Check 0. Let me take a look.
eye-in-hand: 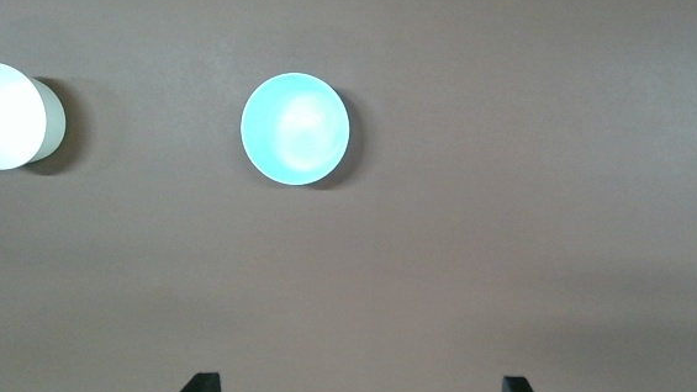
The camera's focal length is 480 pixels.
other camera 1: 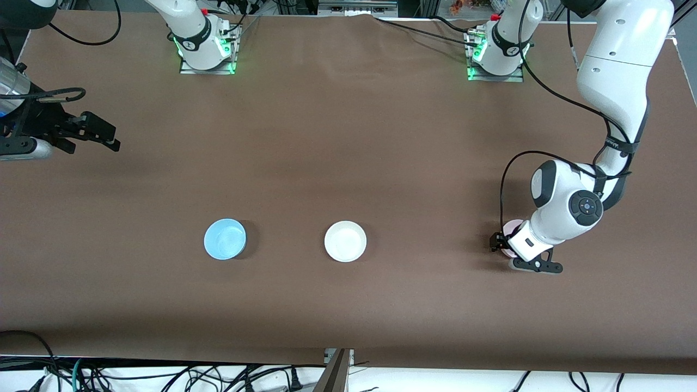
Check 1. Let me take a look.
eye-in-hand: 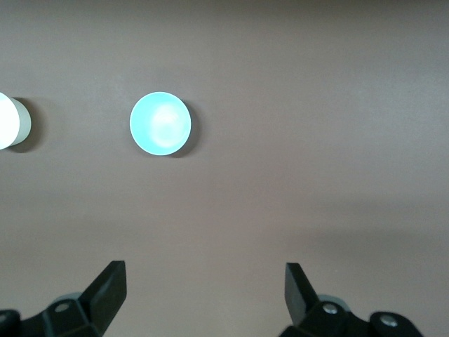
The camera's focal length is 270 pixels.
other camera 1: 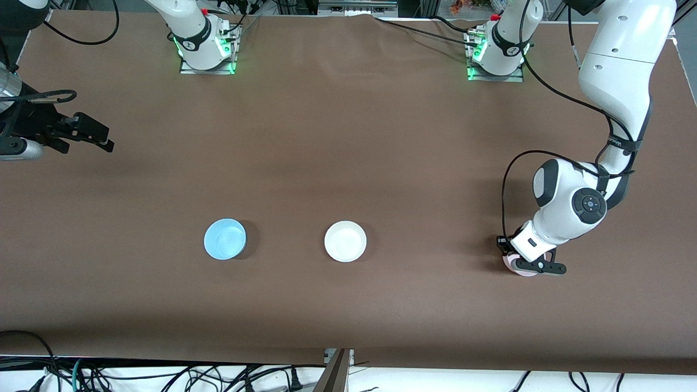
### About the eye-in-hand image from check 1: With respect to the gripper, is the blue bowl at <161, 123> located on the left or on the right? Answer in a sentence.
Relative to the end effector, the blue bowl at <161, 123> falls on the left.

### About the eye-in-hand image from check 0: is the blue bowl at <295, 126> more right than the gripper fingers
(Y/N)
N

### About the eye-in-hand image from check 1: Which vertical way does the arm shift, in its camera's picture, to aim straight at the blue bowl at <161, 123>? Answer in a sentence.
In the camera picture, the vertical way to aim at the blue bowl at <161, 123> is up.

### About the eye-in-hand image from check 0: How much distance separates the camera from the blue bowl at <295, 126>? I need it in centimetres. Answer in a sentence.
From the lens, the blue bowl at <295, 126> is about 55.6cm away.

